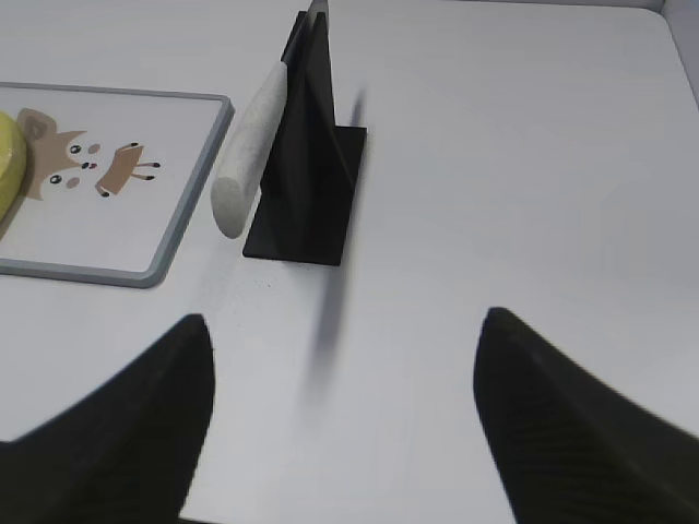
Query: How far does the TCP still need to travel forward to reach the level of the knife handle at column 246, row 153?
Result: roughly 18.1 cm
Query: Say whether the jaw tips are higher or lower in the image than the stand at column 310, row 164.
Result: lower
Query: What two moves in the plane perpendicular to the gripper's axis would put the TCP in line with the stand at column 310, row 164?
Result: 2.2 cm to the left, 4.4 cm down
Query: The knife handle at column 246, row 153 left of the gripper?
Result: yes
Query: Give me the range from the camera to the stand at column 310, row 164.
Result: roughly 41.6 cm
